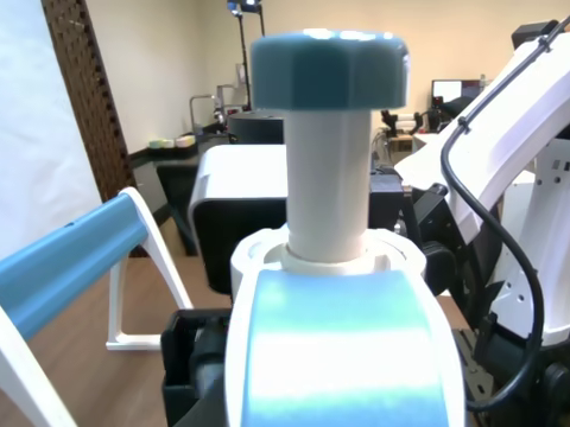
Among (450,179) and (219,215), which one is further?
(450,179)

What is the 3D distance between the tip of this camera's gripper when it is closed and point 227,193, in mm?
47

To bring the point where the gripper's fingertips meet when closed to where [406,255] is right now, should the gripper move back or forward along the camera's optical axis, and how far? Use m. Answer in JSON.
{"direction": "back", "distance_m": 0.017}

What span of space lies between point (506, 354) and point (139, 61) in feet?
10.535

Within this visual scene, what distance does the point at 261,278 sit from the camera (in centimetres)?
7.5

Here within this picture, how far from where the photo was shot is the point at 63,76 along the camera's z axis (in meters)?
0.908

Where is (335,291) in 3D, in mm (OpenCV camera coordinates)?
(9, 14, 70)

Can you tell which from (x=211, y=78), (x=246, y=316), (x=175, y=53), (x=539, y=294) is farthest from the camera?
(x=211, y=78)

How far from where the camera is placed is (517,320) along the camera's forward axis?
1.219ft

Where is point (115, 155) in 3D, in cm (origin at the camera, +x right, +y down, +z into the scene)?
(-47.8, -16.4, 112.4)

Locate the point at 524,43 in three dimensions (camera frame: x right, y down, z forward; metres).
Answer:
(0.192, -0.137, 0.294)

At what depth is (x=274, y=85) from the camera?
0.212 feet

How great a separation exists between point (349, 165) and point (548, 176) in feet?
1.148

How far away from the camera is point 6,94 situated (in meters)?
0.751

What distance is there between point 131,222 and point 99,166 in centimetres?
55.6

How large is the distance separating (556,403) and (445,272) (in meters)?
0.260

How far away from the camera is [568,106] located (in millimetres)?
261

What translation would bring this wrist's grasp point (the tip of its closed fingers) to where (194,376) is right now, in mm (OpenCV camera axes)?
(-36, 17, 31)

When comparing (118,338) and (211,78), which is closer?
(118,338)

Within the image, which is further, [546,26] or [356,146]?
[546,26]

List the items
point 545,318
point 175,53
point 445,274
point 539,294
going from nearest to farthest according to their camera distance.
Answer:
point 445,274
point 539,294
point 545,318
point 175,53

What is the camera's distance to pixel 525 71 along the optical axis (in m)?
0.272

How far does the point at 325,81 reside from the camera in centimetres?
6.1

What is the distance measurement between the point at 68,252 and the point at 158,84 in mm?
3170

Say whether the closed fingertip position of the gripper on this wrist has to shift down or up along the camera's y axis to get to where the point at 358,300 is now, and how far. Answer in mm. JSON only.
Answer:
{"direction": "up", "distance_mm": 21}

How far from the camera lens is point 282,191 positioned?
4.10 inches
